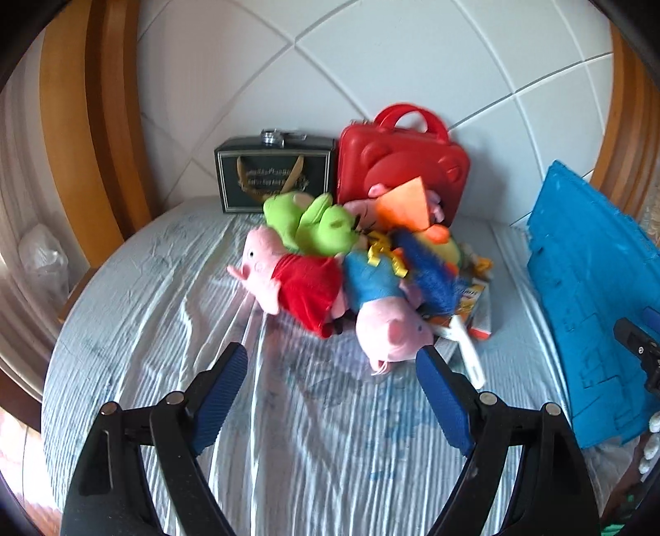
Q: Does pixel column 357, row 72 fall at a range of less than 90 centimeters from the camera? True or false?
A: true
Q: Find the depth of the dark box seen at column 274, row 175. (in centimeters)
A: That's 52.1 centimeters.
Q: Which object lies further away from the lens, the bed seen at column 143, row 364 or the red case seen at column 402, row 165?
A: The more distant is the red case.
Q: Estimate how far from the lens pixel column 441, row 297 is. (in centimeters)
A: Somewhere near 29.2 centimeters.
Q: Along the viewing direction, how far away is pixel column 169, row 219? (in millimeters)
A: Pixel column 169, row 219 sits about 561 millimeters away.
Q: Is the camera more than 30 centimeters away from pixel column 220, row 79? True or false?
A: true
